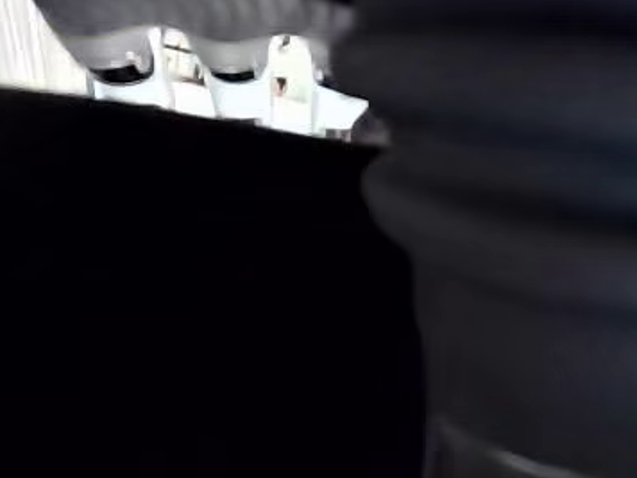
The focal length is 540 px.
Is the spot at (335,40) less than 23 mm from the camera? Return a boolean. false
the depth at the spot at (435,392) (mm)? 64
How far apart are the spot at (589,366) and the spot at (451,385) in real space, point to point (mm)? 15
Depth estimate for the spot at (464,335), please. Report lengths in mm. 57
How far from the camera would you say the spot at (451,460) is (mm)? 63
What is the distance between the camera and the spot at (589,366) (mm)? 51
